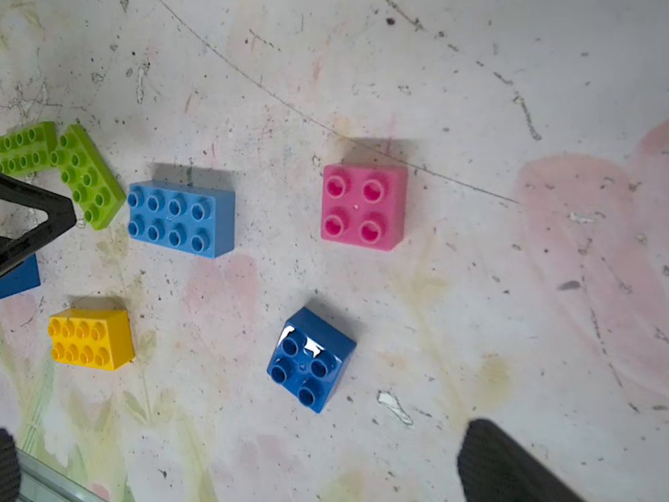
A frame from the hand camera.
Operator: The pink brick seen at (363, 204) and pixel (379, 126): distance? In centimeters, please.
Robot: Around 3.6 centimeters, point to point.
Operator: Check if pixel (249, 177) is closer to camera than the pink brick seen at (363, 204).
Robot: no
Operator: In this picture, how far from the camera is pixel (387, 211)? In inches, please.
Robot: Around 7.9 inches.
